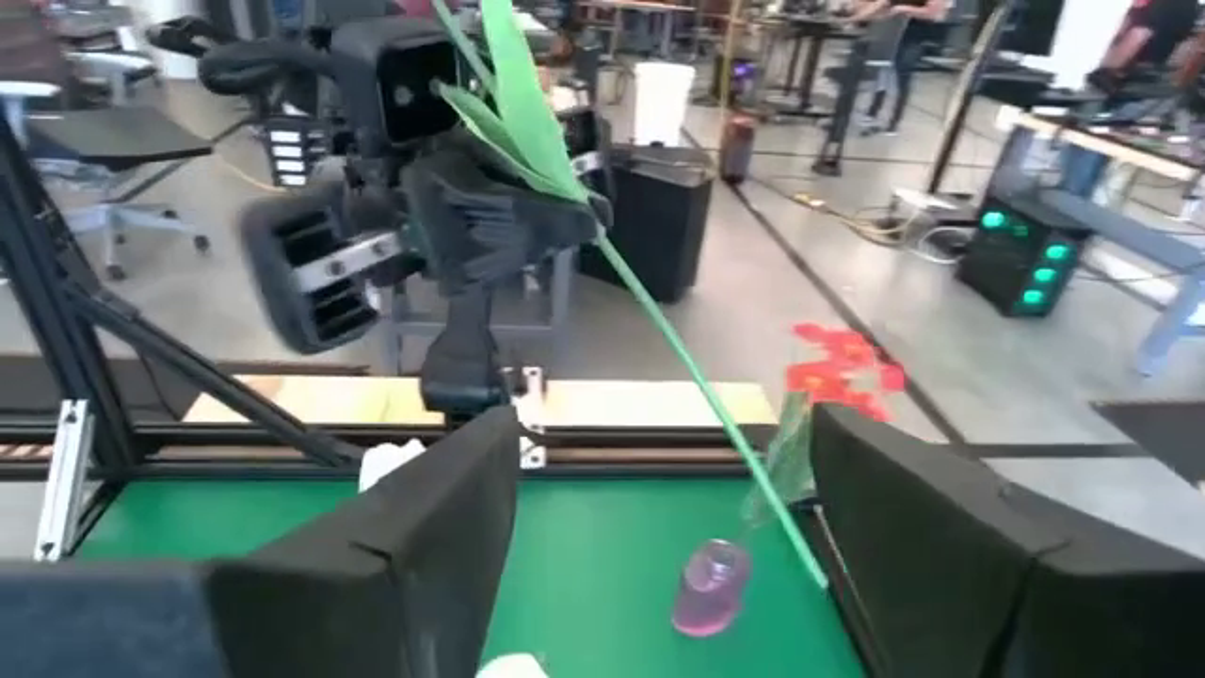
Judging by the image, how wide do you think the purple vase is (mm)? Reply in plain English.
I'd estimate 54 millimeters.
